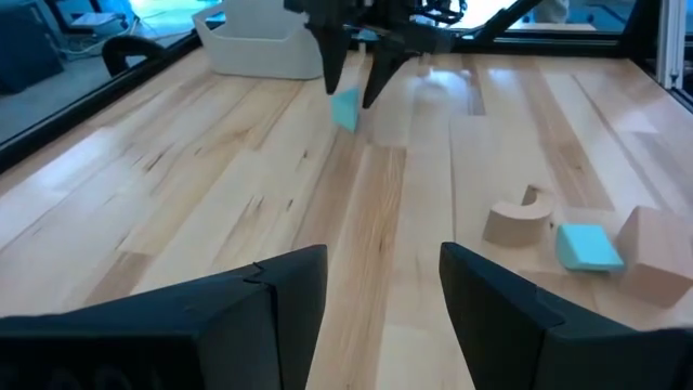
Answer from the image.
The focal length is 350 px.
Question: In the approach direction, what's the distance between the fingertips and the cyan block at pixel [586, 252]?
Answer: 11.4 cm

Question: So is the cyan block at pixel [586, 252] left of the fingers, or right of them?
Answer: right

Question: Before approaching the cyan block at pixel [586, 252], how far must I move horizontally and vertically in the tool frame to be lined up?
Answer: right: 15.0 cm; down: 6.0 cm

